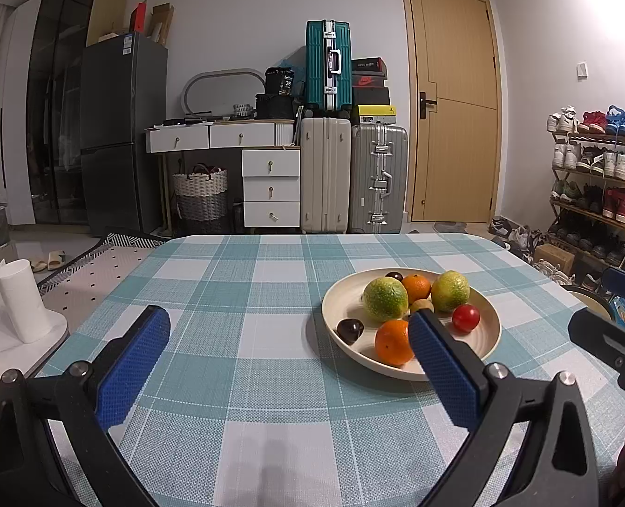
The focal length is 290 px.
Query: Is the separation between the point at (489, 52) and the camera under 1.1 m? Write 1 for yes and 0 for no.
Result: 0
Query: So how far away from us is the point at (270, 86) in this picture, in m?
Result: 1.81
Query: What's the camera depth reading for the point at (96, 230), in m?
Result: 1.96
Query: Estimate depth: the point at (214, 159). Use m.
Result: 2.00
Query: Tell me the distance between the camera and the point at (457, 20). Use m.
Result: 1.93
